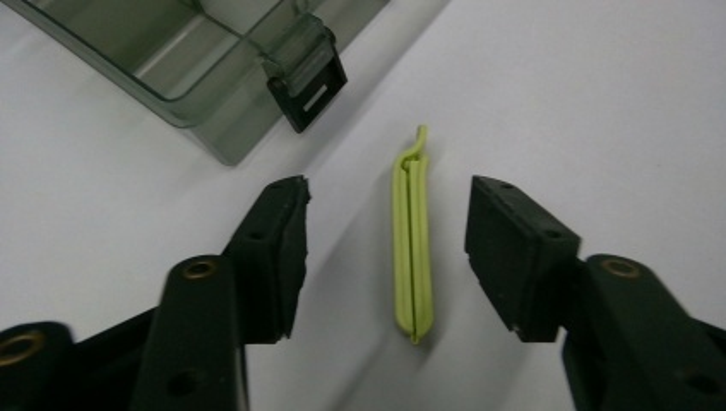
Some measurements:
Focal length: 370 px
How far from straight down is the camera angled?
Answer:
About 20 degrees
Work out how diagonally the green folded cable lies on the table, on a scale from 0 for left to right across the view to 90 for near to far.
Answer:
About 88 degrees
